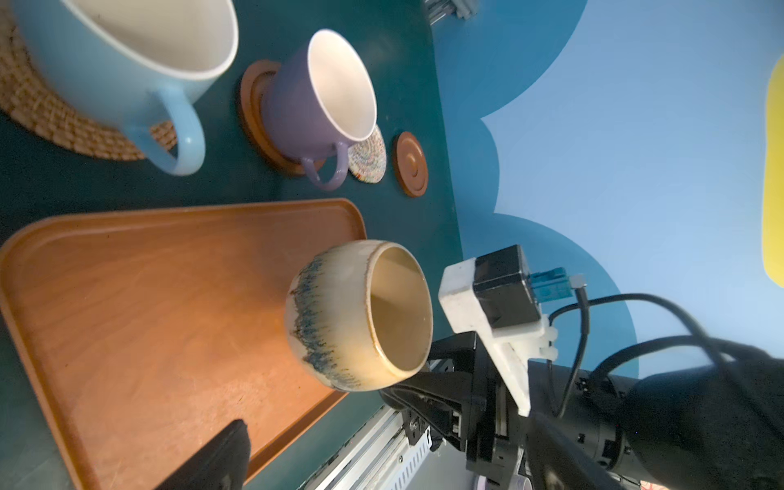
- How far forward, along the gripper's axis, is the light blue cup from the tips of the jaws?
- Around 8.6 cm.
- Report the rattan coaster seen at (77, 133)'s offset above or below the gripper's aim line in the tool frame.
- Up: 8.2 cm.
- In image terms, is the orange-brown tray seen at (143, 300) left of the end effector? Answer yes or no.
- Yes.
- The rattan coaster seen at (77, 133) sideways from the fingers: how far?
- Left: 19.3 cm.
